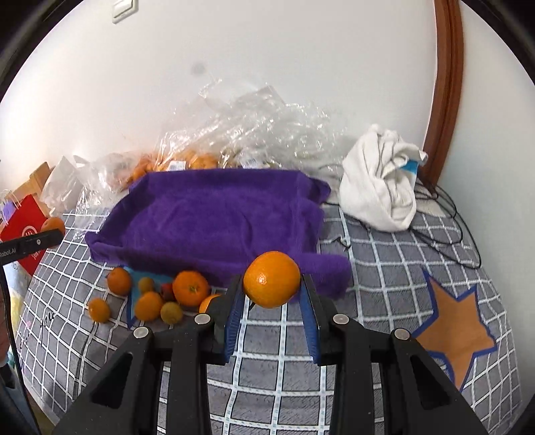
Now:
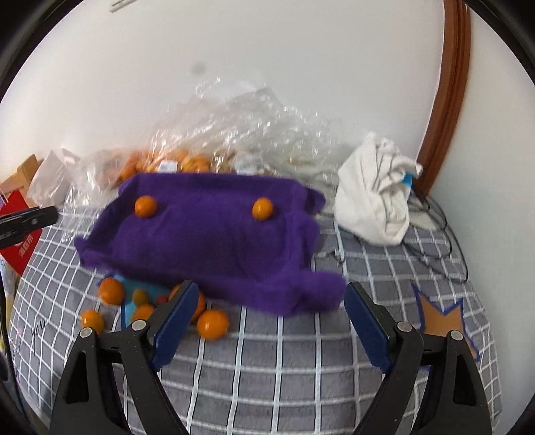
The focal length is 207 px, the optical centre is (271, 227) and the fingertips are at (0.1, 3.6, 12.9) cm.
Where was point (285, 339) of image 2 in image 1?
[289, 324]
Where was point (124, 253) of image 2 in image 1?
[134, 245]
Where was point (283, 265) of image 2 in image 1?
[288, 251]
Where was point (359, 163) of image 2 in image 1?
[361, 150]
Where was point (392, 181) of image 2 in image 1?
[395, 166]
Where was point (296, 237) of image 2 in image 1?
[300, 223]
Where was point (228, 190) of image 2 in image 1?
[235, 183]
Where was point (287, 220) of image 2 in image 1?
[292, 208]
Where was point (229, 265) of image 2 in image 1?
[234, 253]
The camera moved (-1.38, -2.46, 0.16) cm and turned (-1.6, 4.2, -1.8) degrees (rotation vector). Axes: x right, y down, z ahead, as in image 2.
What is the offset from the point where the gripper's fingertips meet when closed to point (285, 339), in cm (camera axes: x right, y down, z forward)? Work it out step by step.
In image 1: (289, 324)
Lens distortion: too large to triangulate
Estimated depth ≈ 20.1 cm
Right of the camera ≈ 1.5 cm
Down from the camera ≈ 12.1 cm
From the fingertips = (right, down, depth) - fingertips = (1.5, 12.1, 20.1) - (0.1, 3.6, 12.9) = (1.4, 8.5, 7.2) cm
Between the fingers? no
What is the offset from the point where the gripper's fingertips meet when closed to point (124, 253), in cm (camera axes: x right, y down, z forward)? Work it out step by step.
In image 1: (134, 245)
Lens distortion: too large to triangulate
Estimated depth ≈ 25.9 cm
Right of the camera ≈ -22.8 cm
Down from the camera ≈ 4.0 cm
From the fingertips = (right, down, depth) - fingertips = (-22.8, 4.0, 25.9) - (0.1, 3.6, 12.9) = (-22.9, 0.4, 13.0) cm
Between the fingers? no
